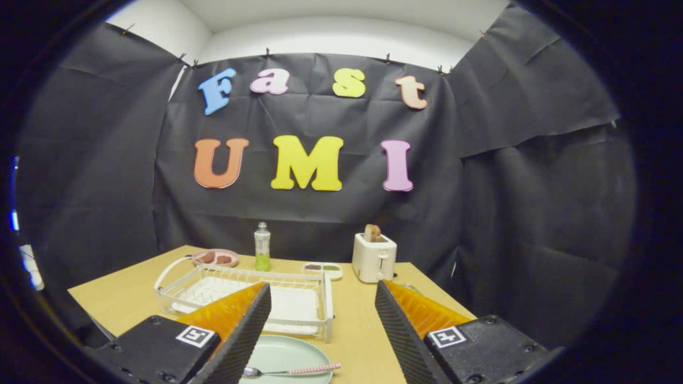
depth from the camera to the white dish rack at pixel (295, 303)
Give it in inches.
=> It's roughly 18.5 inches from the lens.
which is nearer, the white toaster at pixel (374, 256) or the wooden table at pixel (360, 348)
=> The wooden table, I think.
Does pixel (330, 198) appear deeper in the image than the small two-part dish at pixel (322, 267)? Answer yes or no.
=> yes
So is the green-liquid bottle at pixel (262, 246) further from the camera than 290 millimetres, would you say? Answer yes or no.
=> yes
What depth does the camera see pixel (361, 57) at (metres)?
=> The depth is 1.098 metres.
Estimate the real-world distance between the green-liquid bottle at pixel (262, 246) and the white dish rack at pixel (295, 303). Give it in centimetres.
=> 31.7 centimetres or so.
